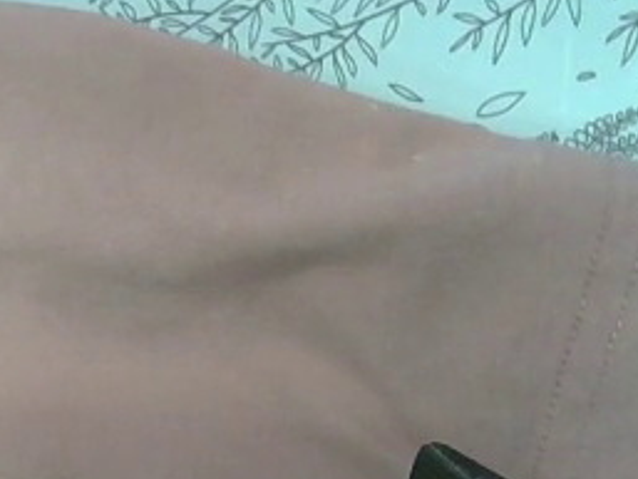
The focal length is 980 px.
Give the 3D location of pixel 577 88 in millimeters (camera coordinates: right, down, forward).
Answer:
(48, -28, 202)

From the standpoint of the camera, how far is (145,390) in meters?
0.210

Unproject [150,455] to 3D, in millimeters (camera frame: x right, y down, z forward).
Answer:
(-37, 48, 210)

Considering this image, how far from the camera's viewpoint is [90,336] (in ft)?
0.692

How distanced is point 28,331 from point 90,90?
0.180 feet

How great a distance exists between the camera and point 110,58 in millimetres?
206

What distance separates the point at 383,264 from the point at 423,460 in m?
0.060

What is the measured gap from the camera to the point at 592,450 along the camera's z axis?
7.94 inches

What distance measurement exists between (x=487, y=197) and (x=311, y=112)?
1.51 inches

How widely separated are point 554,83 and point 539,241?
31mm

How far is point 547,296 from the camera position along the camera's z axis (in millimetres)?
200

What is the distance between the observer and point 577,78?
20.2 cm

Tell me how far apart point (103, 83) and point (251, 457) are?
0.282 feet

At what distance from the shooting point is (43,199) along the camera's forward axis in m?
0.207

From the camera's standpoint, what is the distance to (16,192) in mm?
208

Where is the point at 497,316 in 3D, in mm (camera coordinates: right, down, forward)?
(34, 16, 201)

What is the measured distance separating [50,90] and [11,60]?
0.012m

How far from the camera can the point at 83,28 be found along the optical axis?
207mm
